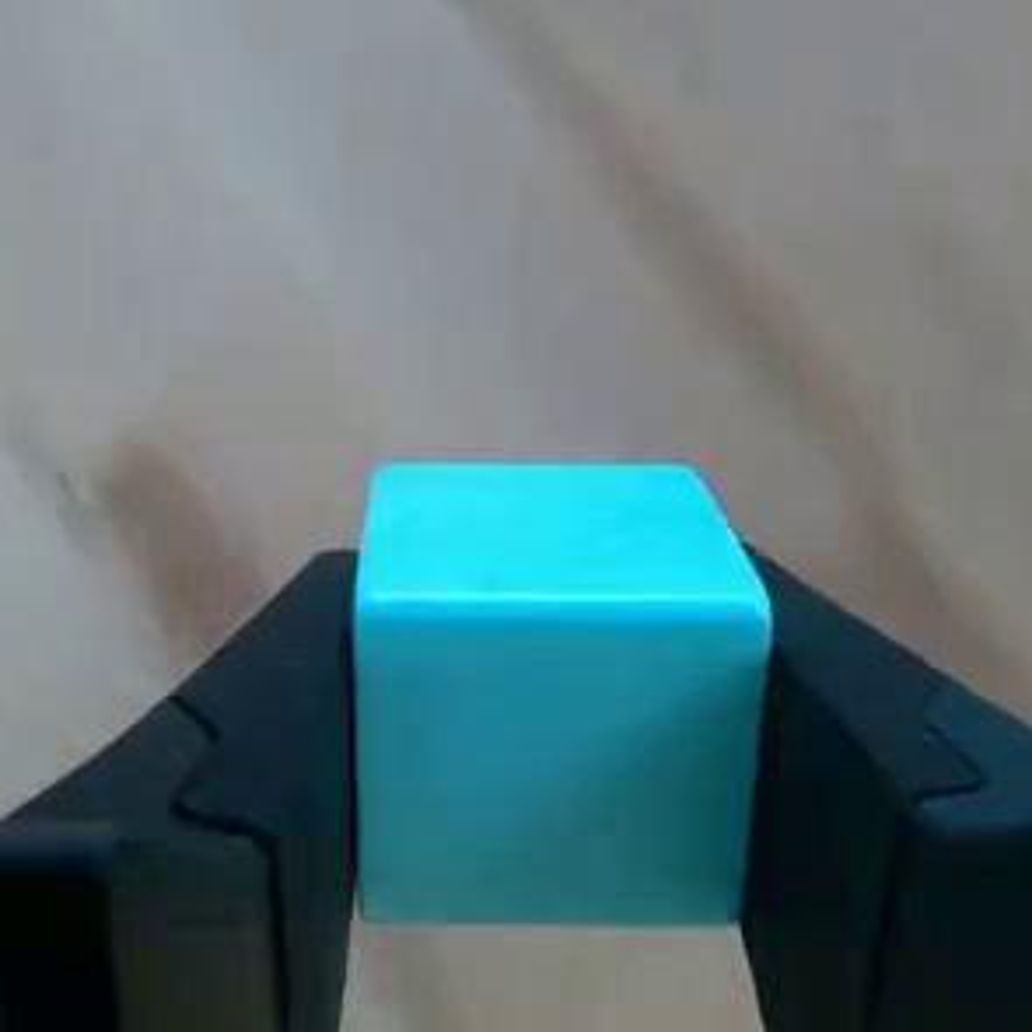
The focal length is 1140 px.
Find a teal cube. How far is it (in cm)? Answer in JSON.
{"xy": [557, 690], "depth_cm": 8.0}
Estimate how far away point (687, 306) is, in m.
0.137
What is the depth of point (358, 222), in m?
0.147
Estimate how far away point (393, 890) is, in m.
0.085
